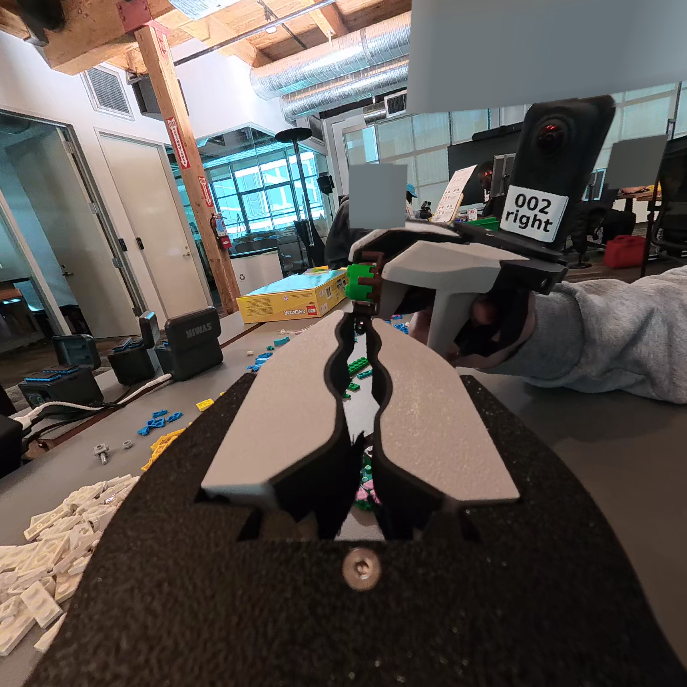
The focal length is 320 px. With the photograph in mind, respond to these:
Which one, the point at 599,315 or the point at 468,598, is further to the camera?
the point at 599,315

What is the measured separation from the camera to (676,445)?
0.192m

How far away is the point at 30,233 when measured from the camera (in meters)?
4.078

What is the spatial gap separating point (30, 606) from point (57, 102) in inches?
202.65

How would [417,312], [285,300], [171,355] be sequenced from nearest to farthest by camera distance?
[417,312] → [171,355] → [285,300]

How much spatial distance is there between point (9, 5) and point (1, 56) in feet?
1.547

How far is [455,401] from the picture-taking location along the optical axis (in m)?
0.084

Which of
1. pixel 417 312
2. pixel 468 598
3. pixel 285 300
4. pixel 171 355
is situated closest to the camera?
pixel 468 598

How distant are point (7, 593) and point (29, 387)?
0.992 feet

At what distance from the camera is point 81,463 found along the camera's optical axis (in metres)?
0.306

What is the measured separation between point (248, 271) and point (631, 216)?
4.869 metres

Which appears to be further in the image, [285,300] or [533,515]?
[285,300]

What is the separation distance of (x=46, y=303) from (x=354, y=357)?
13.755 ft

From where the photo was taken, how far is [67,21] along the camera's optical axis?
326.5 centimetres

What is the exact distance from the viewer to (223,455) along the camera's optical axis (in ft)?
0.235

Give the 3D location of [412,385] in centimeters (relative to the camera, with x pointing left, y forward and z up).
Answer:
(-2.0, 9.0, -1.2)

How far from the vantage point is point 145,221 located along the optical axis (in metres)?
4.458

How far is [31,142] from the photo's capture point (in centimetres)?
358.9

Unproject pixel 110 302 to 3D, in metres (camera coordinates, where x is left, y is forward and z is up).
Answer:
(3.040, 4.395, 0.530)

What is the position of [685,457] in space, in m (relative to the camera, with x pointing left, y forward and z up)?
(-0.207, 0.183, -0.069)

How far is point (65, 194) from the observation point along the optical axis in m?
3.936

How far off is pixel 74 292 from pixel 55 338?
17.001 ft
